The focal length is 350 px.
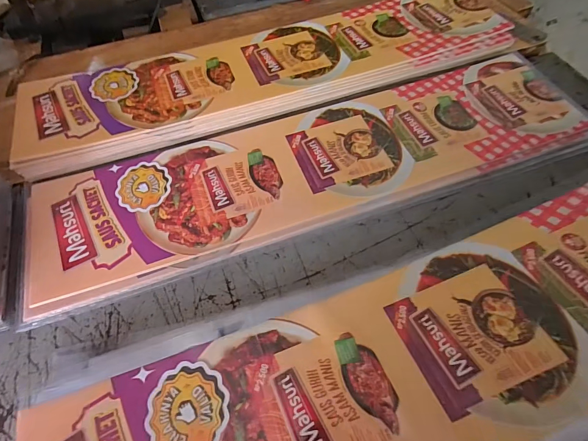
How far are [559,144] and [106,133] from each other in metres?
0.454

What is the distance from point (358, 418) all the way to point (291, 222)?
0.514 feet

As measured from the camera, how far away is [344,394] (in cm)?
23.7

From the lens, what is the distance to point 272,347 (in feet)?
0.828

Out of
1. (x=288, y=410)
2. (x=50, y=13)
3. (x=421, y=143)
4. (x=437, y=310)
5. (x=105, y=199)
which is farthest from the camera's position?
(x=50, y=13)

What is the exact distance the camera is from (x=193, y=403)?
0.229 meters

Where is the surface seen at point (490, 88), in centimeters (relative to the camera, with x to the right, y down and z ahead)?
(22.0, -15.1, 40.6)

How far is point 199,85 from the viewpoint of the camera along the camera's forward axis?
370 millimetres

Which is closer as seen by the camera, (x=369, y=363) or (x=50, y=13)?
(x=369, y=363)

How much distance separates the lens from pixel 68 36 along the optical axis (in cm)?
46.1

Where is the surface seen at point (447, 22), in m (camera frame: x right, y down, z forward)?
(0.183, -0.240, 0.424)

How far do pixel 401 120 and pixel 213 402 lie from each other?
32.0cm

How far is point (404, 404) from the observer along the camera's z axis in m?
0.234

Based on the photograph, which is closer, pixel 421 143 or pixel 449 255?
pixel 449 255

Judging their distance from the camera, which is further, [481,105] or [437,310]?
[481,105]

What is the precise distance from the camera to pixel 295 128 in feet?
1.207

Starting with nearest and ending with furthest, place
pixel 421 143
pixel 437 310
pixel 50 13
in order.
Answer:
pixel 437 310, pixel 421 143, pixel 50 13

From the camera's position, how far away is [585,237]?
0.926 ft

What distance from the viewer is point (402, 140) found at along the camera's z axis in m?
0.367

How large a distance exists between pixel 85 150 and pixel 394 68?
1.119 feet

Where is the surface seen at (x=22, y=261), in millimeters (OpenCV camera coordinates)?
(-240, 36, 289)

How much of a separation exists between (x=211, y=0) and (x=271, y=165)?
33.4cm

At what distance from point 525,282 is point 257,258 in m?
0.203
